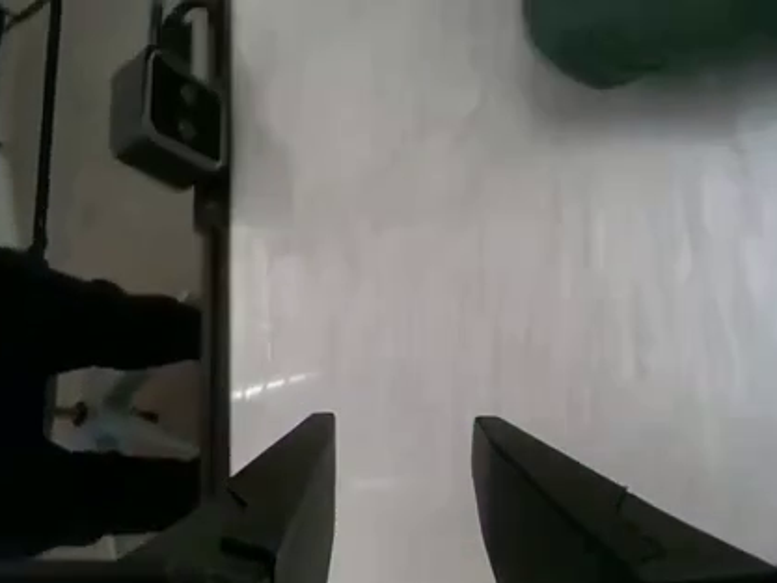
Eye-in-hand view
The distance between the lens and the cloth at (612, 40) is 180 mm.
Depth aside, aligning with the cloth at (612, 40) needs a move of 70 mm right and 76 mm up.
